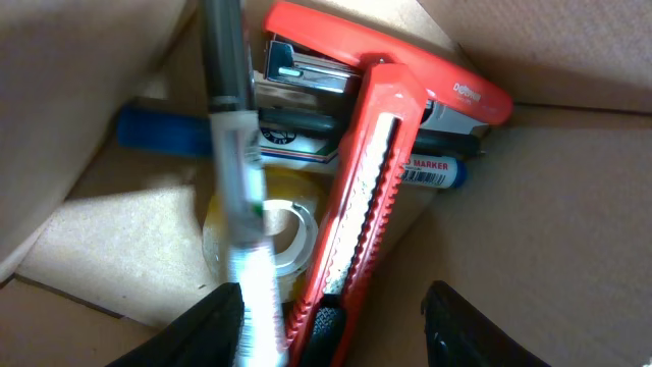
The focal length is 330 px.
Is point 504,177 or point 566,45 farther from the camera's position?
point 504,177

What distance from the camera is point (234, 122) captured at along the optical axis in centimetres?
9.7

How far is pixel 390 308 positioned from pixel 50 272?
0.140m

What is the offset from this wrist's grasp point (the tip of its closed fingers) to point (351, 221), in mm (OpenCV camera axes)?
(10, -19, 29)

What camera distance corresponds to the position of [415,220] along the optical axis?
0.166 m

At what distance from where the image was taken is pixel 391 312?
14.6 centimetres

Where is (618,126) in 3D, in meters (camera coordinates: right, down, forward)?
(0.099, -0.019, 0.112)

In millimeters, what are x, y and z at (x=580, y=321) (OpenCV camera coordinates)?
(69, 38, 90)

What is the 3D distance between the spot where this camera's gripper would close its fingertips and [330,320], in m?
0.044

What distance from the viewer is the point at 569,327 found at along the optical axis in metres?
0.091

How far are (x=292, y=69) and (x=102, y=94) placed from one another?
0.193 feet

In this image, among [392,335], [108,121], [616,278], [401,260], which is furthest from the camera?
[401,260]

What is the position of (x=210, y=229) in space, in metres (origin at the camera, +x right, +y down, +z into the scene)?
(-0.045, 0.018, 0.126)

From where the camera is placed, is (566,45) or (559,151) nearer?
(566,45)

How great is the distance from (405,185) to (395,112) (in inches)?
2.04

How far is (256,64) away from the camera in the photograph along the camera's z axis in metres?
0.126

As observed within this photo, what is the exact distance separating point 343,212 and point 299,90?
0.051 m

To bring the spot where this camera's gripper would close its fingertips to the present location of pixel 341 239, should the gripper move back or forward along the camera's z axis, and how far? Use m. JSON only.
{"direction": "forward", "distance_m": 0.031}

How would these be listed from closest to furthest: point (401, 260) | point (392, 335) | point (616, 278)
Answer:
1. point (616, 278)
2. point (392, 335)
3. point (401, 260)

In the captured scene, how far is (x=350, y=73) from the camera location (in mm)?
120

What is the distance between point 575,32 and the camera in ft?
0.314

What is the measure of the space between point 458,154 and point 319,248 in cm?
7.5

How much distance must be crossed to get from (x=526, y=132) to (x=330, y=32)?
0.095 metres

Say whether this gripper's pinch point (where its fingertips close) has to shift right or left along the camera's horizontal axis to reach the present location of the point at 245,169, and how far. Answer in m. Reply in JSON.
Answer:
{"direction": "left", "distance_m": 0.024}

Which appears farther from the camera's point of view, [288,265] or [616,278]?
[288,265]

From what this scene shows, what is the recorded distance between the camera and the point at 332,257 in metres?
0.127

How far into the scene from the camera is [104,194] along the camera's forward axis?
4.94 inches
